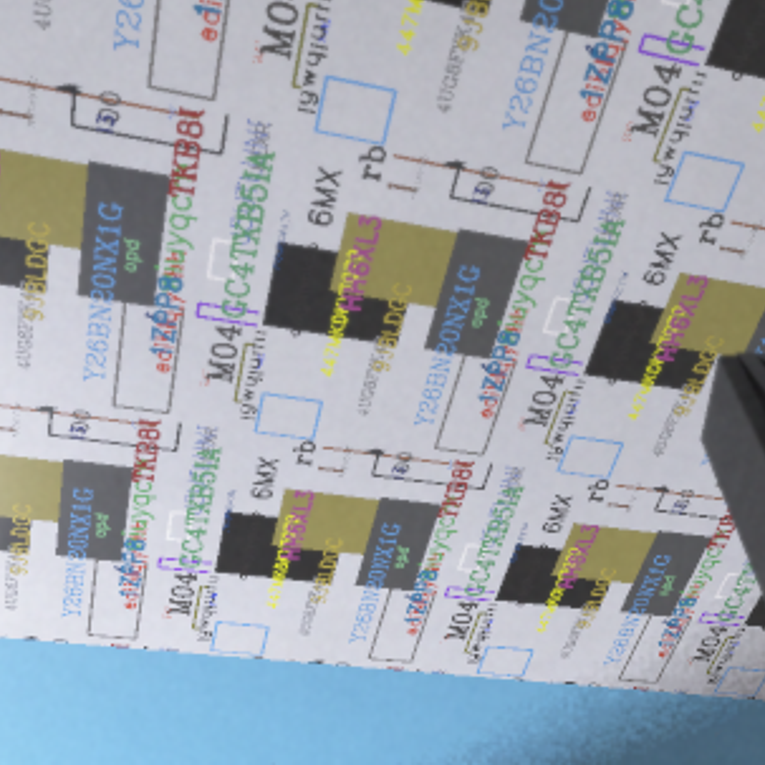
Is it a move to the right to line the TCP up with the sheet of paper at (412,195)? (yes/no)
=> yes
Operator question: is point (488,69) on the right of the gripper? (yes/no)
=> yes
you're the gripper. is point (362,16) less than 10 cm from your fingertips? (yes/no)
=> yes
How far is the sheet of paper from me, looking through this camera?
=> The sheet of paper appears at a camera distance of 15.5 cm.
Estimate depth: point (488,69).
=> Point (488,69) lies at roughly 14.6 cm from the camera.
